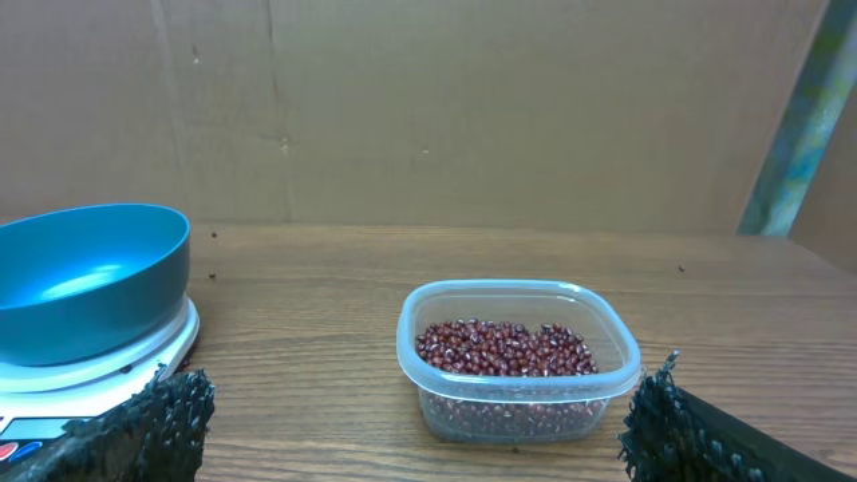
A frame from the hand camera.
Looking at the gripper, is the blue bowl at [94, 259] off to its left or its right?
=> left
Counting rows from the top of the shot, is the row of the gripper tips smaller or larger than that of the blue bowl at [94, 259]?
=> larger
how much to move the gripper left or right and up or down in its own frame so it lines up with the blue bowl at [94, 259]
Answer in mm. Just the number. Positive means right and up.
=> [-306, -110]
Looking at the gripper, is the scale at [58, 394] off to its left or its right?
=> left
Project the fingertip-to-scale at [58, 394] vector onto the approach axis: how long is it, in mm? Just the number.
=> 152
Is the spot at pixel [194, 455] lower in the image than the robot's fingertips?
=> yes
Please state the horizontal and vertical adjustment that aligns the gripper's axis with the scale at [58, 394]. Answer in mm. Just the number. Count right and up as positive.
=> [-254, -149]
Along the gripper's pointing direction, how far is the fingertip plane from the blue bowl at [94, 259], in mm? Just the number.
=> 278
